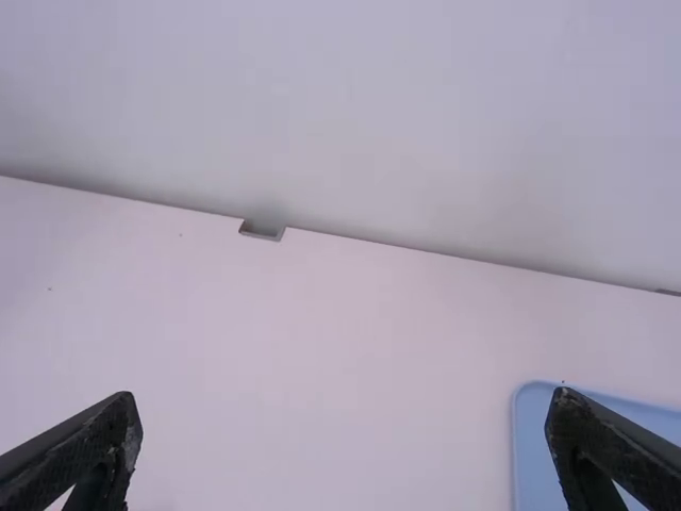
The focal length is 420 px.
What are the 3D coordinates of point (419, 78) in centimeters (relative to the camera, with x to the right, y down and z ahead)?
(8.2, -19.2, 43.9)

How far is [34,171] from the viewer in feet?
2.252

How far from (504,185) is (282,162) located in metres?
0.288

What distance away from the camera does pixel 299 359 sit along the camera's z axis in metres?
0.477

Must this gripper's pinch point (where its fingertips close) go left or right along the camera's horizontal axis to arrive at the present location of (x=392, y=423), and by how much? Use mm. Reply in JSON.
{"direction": "right", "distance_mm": 52}

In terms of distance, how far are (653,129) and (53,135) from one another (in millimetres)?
776

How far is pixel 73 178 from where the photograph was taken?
67.6 cm

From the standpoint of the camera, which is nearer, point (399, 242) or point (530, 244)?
point (530, 244)

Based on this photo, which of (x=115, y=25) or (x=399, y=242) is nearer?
(x=115, y=25)

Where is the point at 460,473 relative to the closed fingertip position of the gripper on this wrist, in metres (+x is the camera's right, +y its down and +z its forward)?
(0.115, 0.173, 0.309)

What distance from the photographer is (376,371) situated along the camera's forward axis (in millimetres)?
471

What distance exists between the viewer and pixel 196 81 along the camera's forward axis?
0.498m

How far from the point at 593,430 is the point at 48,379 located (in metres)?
0.533

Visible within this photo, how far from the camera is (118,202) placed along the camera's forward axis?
636mm

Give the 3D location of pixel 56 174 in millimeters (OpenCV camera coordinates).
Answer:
(-468, -142, 678)

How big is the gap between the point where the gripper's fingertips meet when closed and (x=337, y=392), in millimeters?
375

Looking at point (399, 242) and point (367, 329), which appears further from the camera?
point (399, 242)

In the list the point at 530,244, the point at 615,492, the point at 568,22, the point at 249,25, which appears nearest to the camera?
the point at 615,492

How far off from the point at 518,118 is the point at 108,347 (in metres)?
0.526

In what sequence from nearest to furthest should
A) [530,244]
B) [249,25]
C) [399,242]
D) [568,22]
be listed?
1. [568,22]
2. [249,25]
3. [530,244]
4. [399,242]

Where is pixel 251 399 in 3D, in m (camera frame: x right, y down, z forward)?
(-0.096, 0.148, 0.444)

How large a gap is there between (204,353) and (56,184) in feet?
1.496

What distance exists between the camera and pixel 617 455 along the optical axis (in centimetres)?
7.1

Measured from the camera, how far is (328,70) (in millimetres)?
455

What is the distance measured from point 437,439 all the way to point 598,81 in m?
0.389

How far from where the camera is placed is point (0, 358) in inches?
18.28

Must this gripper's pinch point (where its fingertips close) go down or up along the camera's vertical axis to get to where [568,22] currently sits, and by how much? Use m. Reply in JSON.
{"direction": "up", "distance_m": 0.249}
